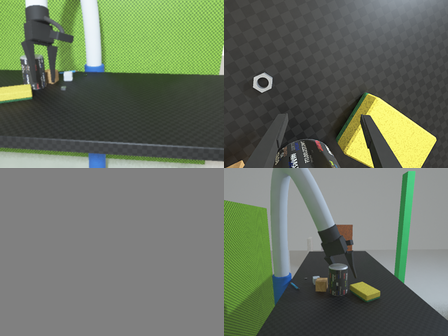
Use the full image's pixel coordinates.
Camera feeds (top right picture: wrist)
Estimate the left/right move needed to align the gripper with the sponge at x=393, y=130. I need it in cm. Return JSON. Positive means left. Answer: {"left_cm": -7.5}
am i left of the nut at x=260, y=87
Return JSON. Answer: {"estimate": false}
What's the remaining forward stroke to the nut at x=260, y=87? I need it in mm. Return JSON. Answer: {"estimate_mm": 19}
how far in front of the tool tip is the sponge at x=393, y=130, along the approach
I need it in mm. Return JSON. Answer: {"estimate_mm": 18}
